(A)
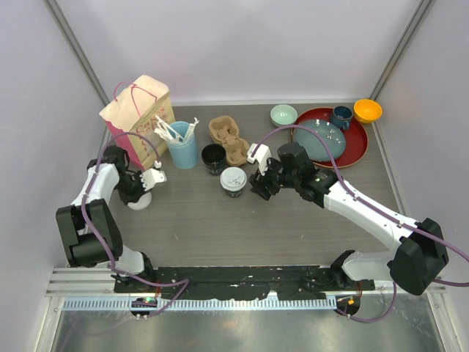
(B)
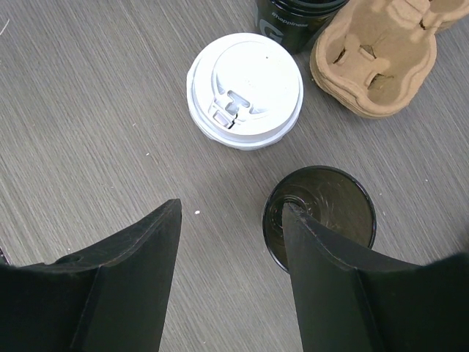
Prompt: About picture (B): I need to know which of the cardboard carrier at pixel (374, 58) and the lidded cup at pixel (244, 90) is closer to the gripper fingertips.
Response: Of the lidded cup at pixel (244, 90) and the cardboard carrier at pixel (374, 58), the fingertips are closer to the lidded cup.

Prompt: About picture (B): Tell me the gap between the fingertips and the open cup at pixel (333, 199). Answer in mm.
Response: Straight-line range from the fingertips to the open cup at pixel (333, 199): 145 millimetres.

